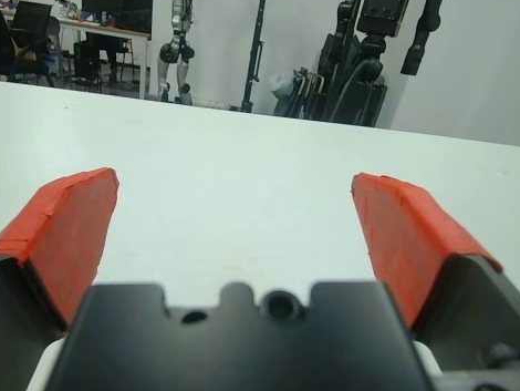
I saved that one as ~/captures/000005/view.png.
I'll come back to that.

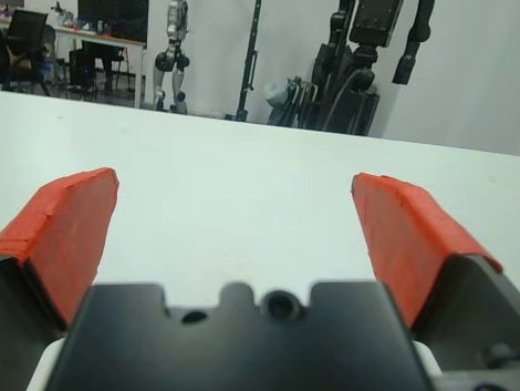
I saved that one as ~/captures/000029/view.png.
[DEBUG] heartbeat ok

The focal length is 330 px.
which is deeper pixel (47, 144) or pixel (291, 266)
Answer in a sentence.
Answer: Of the two, pixel (47, 144) and pixel (291, 266), the farther is pixel (47, 144).
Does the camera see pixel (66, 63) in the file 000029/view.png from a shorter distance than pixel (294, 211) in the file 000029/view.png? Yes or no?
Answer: No
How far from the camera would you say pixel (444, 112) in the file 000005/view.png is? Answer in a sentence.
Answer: The z-distance from the camera to pixel (444, 112) in the file 000005/view.png is 2.82 metres.
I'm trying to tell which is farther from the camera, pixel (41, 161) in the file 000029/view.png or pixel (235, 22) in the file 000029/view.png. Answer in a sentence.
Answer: Of the two, pixel (41, 161) in the file 000029/view.png and pixel (235, 22) in the file 000029/view.png, the farther is pixel (235, 22) in the file 000029/view.png.
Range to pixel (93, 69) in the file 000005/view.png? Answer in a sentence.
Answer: The estimated depth of pixel (93, 69) in the file 000005/view.png from the camera is 3.12 metres.
